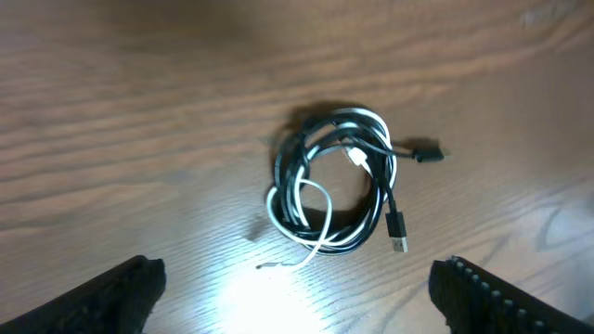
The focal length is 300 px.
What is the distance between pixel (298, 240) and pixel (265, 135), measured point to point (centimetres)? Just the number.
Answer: 9.0
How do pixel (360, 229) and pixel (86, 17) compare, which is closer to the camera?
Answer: pixel (86, 17)
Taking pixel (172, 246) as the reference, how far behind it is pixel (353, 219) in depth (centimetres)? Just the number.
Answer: 4.4
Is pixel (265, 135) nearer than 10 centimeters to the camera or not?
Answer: No.
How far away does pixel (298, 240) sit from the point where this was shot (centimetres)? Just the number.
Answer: 24.3
